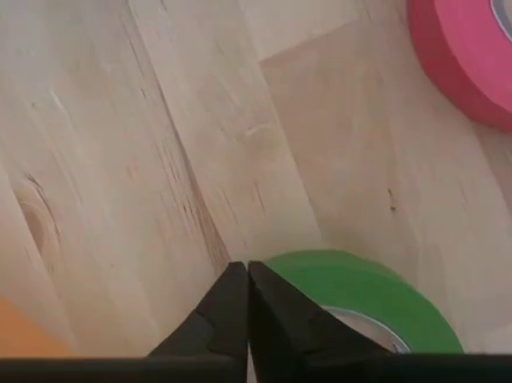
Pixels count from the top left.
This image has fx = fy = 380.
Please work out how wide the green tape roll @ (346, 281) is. 2.1 cm
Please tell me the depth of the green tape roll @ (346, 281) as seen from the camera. 15.0 cm
